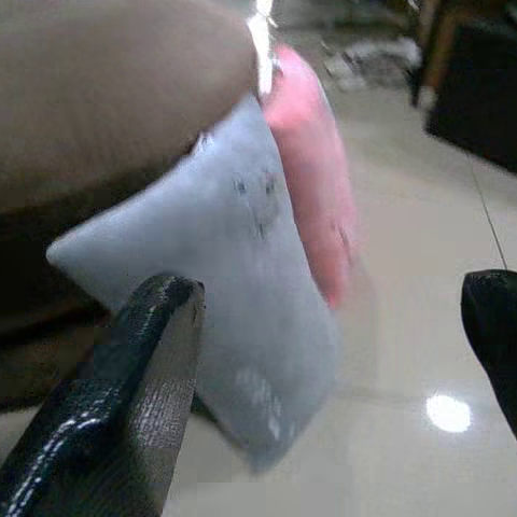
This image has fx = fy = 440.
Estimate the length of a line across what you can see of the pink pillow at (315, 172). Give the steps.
True span ≈ 39.6 cm
Opposite edges: (279, 45), (347, 280)
Span in the image = √((347 - 279)² + (280 - 45)²) = 245 px
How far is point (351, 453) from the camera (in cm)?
58.2
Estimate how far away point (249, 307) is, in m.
0.444
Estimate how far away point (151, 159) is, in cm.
41.8
